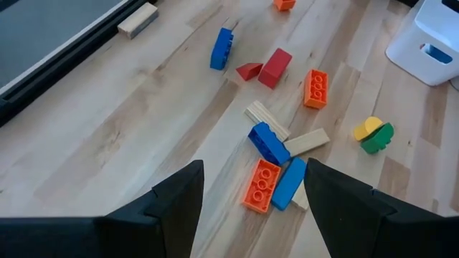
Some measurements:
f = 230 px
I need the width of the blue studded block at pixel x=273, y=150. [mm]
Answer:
around 32 millimeters
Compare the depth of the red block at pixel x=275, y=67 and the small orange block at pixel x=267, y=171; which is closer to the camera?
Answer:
the small orange block
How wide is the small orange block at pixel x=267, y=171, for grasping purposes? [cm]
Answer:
around 3.2 centimeters
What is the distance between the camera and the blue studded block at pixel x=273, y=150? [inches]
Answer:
around 12.6 inches
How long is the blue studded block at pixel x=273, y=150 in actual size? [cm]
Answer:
around 6.5 centimeters
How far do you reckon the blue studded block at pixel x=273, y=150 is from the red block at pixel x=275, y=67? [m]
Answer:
around 0.147 meters
